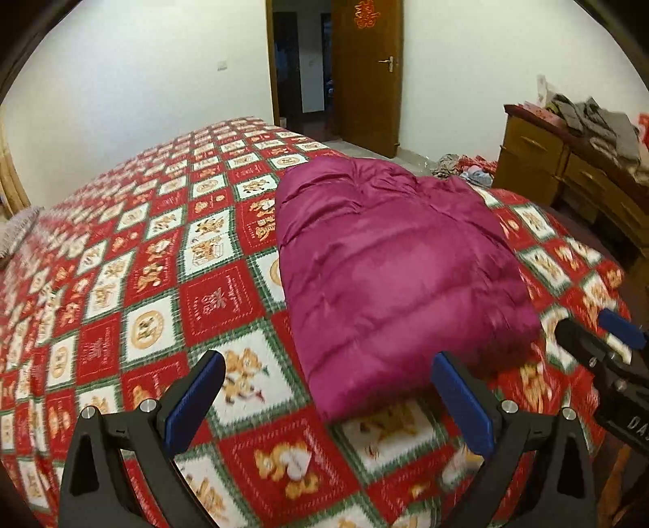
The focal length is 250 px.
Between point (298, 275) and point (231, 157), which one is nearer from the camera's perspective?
point (298, 275)

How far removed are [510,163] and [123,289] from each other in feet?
4.408

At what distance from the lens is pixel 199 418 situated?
0.241 ft

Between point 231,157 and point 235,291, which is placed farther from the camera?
point 231,157

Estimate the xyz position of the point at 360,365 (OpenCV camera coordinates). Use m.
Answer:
(0.018, 0.047, 0.131)

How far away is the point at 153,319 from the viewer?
0.222 meters

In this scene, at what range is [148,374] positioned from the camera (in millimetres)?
179

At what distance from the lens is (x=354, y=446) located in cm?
14.7

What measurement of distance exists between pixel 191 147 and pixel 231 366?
79.4 cm

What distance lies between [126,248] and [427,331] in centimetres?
43.4

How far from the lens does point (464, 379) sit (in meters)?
0.081

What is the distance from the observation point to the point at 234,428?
0.504ft

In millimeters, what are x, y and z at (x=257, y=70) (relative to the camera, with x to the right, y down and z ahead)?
(-587, -1729, 1511)

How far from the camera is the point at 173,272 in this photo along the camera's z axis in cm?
26.9

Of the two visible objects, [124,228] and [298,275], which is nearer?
[298,275]

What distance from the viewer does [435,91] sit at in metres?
1.422

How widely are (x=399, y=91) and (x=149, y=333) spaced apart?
7.849ft
